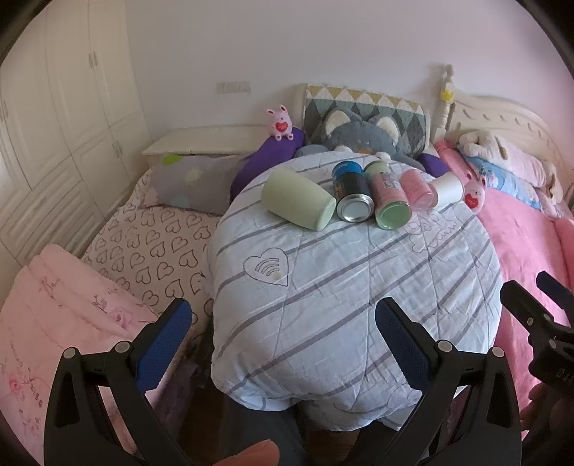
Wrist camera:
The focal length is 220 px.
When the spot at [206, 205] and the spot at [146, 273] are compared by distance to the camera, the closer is the spot at [146, 273].
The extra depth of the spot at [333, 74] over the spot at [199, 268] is 6.1 inches.
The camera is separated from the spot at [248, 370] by 10.2 inches.
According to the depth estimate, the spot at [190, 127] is 59.5 inches from the camera.
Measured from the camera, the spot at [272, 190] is 13.5 inches away.
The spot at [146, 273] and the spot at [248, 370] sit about 30.4 inches from each other.
